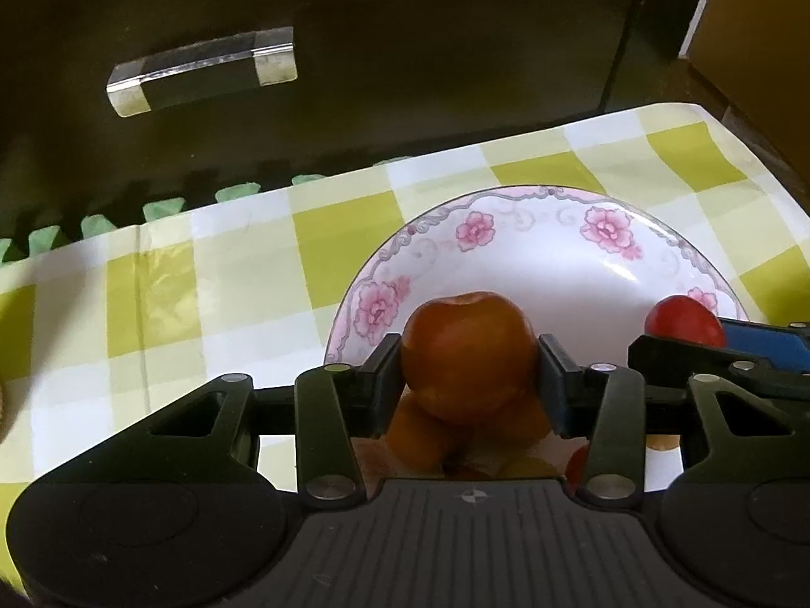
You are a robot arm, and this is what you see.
[request] What's nearer the camera in this picture, the brownish-red round fruit at (469, 351) or the smaller red tomato at (677, 316)?
[reply] The brownish-red round fruit.
[request] Is the brownish-red round fruit at (469, 351) more than 8 cm wide, edge to edge? Yes or no?
[reply] No.
